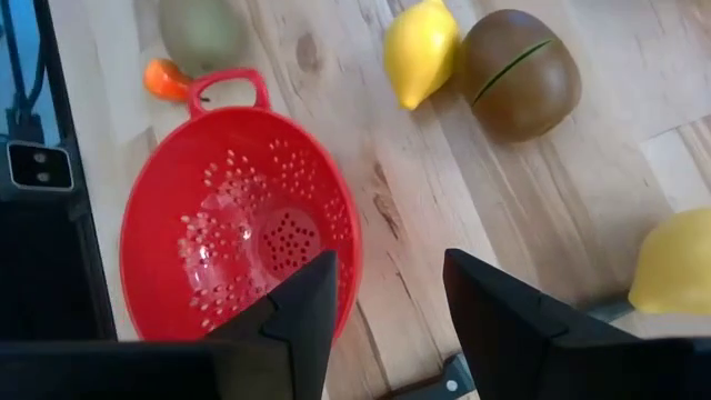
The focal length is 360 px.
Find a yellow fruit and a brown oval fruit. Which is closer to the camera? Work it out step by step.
Yellow fruit: at (423, 31), depth ≈ 18.9 cm
Brown oval fruit: at (517, 73), depth ≈ 16.6 cm
Compare the depths: 16.6 < 18.9
Answer: brown oval fruit
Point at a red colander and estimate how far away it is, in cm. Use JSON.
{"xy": [240, 207], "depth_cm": 23.8}
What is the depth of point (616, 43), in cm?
19.2
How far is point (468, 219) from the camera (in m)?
0.213
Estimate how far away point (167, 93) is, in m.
0.283
